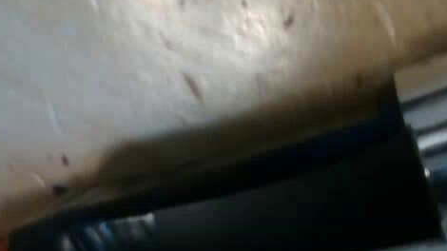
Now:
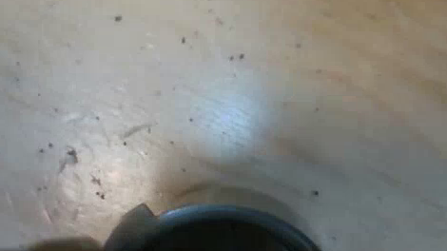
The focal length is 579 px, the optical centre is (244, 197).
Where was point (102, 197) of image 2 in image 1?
out of view
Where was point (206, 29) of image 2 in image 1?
out of view
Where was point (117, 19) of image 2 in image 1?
out of view
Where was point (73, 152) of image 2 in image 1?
out of view
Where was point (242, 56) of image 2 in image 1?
out of view
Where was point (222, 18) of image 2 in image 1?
out of view
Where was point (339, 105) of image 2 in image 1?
out of view
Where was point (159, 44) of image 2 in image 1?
out of view
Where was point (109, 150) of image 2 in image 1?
out of view
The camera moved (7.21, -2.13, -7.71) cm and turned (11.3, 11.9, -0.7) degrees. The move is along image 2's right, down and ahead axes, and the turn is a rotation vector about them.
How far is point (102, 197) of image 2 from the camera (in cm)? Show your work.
Same point in image 1: out of view, so can't triangulate
Depth by eye ~ 16.9 cm
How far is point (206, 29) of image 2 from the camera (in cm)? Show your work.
Same point in image 1: out of view, so can't triangulate
Depth by eye ~ 15.5 cm
